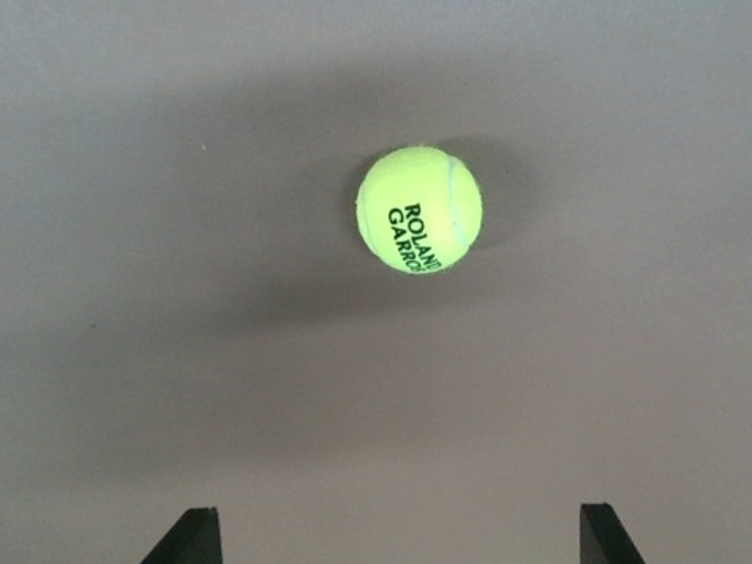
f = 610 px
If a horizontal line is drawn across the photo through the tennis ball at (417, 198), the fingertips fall below it.
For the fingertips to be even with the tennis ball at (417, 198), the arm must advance 16.3 cm.
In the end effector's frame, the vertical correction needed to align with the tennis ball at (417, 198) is 9.1 cm up.
